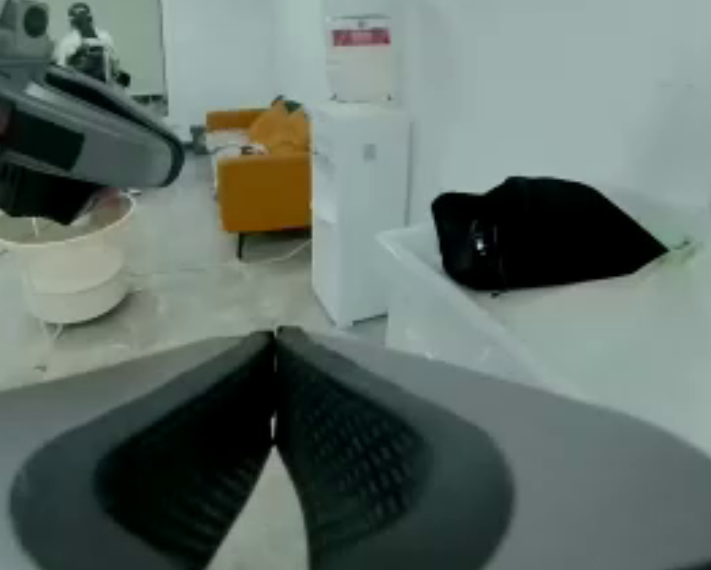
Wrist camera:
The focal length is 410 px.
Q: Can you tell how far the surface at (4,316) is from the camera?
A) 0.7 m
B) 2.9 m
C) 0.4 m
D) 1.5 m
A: D) 1.5 m
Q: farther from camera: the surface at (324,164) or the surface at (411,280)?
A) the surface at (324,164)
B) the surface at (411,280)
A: A) the surface at (324,164)
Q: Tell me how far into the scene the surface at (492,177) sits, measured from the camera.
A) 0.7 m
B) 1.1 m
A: B) 1.1 m
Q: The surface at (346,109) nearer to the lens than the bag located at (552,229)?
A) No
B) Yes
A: A) No
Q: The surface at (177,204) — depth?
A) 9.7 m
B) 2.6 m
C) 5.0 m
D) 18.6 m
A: B) 2.6 m
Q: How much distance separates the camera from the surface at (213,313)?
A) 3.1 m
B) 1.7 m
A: B) 1.7 m
